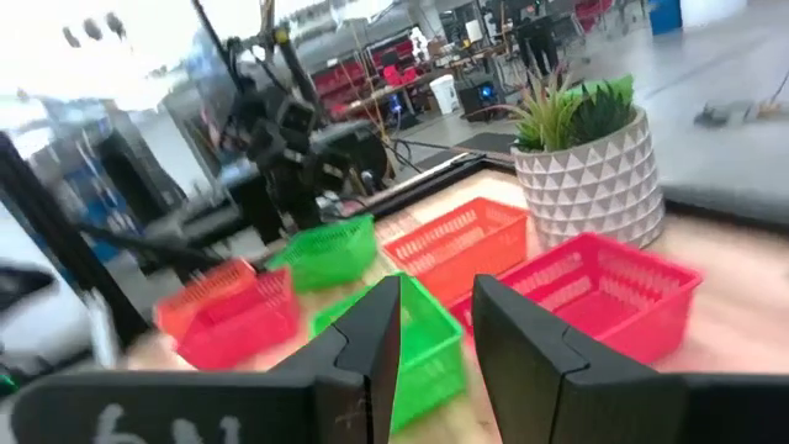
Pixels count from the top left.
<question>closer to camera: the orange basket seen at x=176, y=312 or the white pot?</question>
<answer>The white pot</answer>
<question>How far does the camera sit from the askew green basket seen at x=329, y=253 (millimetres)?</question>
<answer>597mm</answer>
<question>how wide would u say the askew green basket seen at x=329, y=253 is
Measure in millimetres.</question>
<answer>143mm</answer>
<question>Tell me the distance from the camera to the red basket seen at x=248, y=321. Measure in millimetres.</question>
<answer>511mm</answer>
